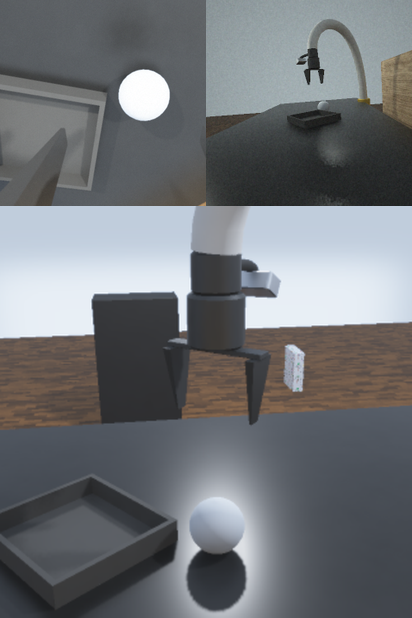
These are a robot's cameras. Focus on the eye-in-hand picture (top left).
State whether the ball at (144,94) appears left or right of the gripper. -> right
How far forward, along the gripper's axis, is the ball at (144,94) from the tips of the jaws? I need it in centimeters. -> 9.9
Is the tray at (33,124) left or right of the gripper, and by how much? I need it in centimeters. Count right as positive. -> -14.9
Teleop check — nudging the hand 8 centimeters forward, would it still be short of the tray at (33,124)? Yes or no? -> yes
